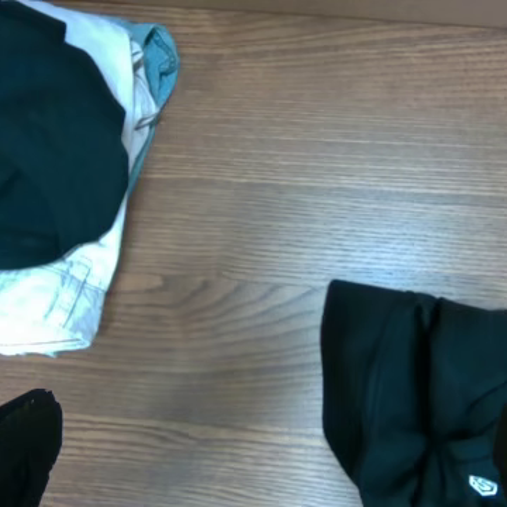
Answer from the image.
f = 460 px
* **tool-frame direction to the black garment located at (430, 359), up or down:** down
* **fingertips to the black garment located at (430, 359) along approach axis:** 8 inches
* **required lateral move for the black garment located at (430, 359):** right
